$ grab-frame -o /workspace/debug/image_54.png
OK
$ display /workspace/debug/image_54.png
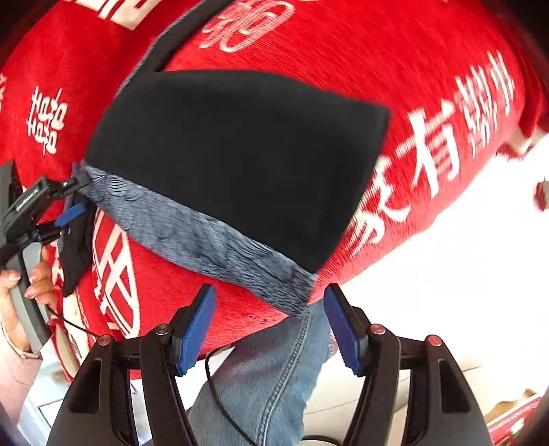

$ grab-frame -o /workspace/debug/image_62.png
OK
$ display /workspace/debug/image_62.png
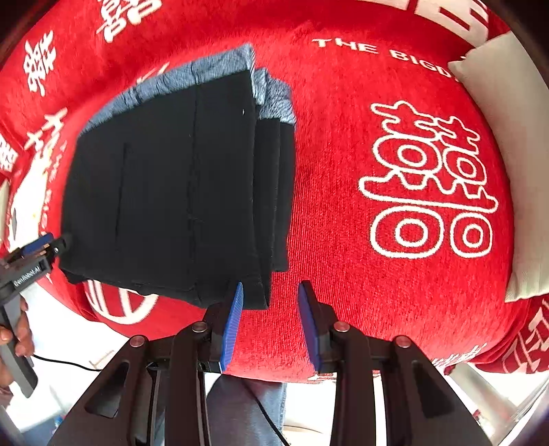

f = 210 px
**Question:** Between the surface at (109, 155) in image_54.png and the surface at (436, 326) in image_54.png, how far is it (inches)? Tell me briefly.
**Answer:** Roughly 31.3 inches.

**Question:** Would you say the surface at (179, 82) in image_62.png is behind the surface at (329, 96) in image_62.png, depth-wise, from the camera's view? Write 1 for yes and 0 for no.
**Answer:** 0

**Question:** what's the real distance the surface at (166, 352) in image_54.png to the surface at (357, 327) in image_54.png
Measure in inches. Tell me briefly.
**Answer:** Roughly 2.8 inches.

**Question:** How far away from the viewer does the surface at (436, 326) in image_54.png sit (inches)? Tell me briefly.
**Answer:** Depth: 16.8 inches.

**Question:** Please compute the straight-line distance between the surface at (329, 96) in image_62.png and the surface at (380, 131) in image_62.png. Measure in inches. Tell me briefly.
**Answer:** Around 2.6 inches.

